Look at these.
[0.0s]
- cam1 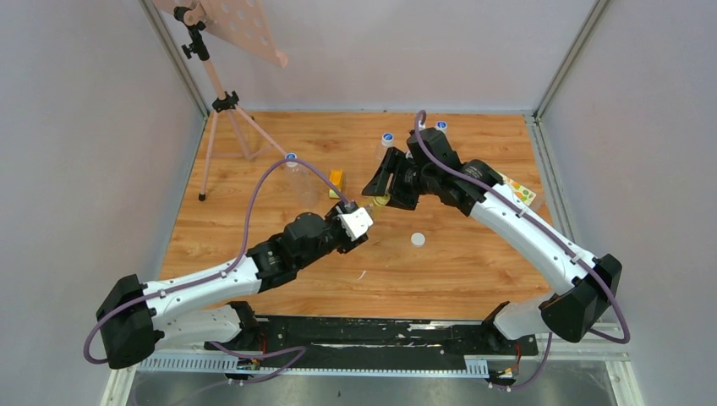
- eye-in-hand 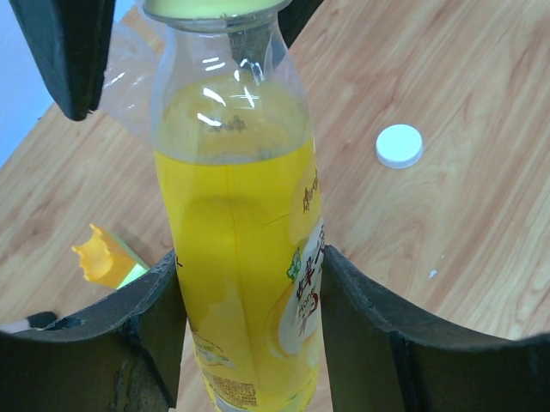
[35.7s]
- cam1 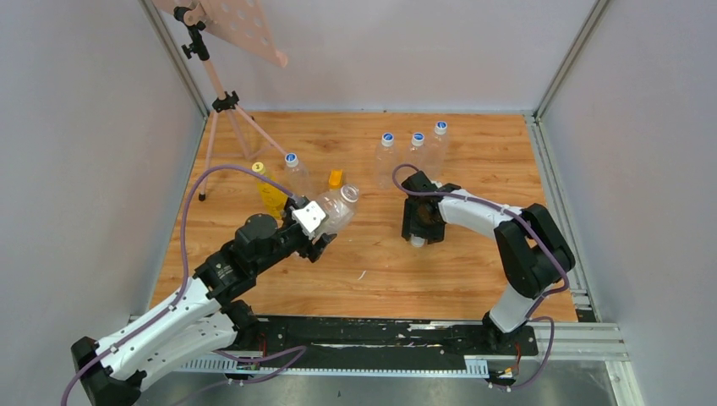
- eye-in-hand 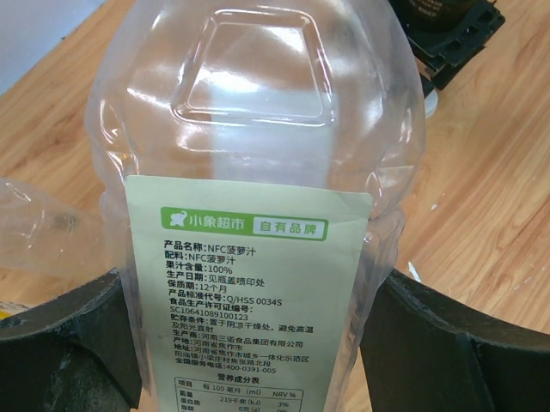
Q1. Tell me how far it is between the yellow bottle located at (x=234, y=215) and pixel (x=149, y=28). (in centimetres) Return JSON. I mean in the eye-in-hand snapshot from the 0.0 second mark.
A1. {"answer_cm": 54.4}

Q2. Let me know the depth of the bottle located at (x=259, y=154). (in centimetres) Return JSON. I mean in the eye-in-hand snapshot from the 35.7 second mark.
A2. {"answer_cm": 7.1}

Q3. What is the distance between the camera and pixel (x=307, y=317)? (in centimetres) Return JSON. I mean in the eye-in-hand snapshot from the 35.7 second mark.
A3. {"answer_cm": 8.7}

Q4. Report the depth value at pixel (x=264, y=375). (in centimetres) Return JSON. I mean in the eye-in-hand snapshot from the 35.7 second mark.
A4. {"answer_cm": 9.9}

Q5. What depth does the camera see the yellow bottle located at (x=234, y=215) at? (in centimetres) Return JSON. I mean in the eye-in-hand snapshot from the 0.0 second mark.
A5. {"answer_cm": 8.9}

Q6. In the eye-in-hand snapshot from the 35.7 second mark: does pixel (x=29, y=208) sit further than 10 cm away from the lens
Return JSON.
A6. {"answer": true}

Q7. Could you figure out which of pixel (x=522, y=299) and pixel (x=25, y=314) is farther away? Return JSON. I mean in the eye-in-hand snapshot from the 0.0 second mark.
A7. {"answer": "pixel (x=25, y=314)"}

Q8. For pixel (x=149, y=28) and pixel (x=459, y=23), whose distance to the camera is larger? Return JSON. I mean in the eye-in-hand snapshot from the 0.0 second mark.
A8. {"answer": "pixel (x=149, y=28)"}

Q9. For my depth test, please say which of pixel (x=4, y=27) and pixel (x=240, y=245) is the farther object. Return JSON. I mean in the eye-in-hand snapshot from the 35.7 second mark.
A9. {"answer": "pixel (x=4, y=27)"}

